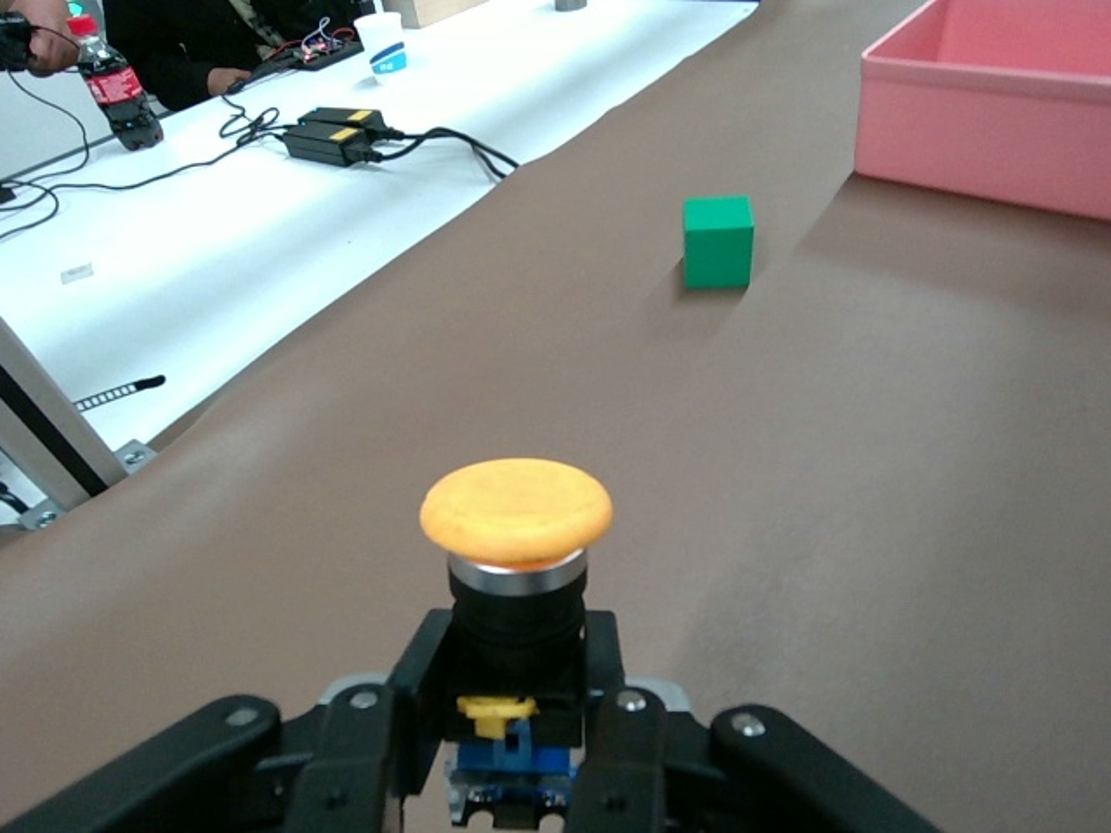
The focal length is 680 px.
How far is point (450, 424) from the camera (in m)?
0.433
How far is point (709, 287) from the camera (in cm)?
51.1
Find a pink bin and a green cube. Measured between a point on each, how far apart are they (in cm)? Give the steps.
Pink bin: at (985, 94), depth ≈ 50.5 cm
Green cube: at (719, 226), depth ≈ 47.7 cm
Difference in the image plane ≈ 23.5 cm
Depth difference = 50.5 - 47.7 = 2.8 cm
Distance = sqrt(difference in the image plane^2 + depth difference^2) = sqrt(23.5^2 + 2.8^2) = 23.7 cm
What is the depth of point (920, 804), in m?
0.253
